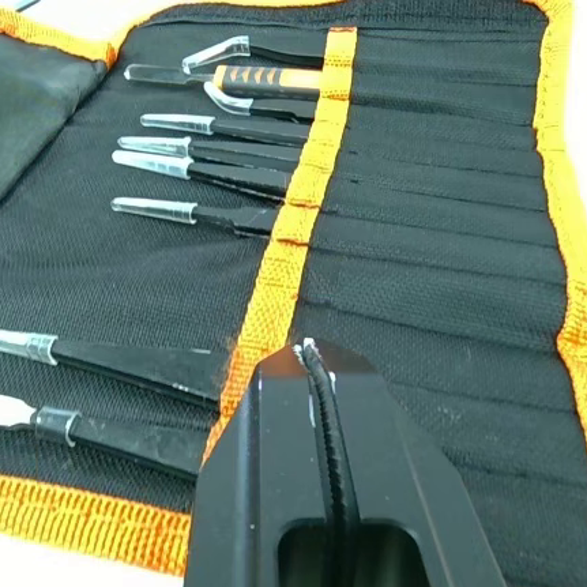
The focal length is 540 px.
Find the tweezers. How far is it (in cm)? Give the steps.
Location: (303, 51)
Opposite edges: (190, 55), (325, 48)
Size in the image = sqrt((325 - 190)^2 + (55 - 48)^2) = 135 px
Physical size ≈ 5.0 cm
Distance from the camera = focal length * physical size / size in the image = 540 * 5.0 / 135 = 20.0 cm
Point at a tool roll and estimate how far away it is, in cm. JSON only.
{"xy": [426, 245], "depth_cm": 13.1}
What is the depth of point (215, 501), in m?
0.061
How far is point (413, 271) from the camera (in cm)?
12.6
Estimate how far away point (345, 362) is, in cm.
8.9
